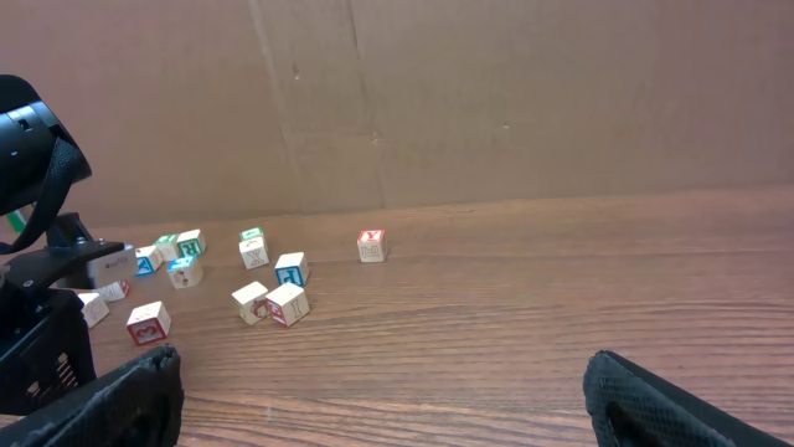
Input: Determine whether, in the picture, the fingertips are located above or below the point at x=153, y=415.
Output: The fingertips appear above the point at x=153, y=415 in the picture.
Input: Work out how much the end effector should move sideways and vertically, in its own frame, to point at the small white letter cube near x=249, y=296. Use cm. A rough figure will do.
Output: The in-plane displacement from the gripper axis to the small white letter cube near x=249, y=296 amounts to 15 cm left and 18 cm down.
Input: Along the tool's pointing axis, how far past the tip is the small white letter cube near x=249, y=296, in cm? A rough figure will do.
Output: In the gripper's forward direction, the gap from the tips to the small white letter cube near x=249, y=296 measures 28 cm.
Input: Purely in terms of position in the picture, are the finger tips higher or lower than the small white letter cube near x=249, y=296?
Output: The finger tips are lower in the picture.
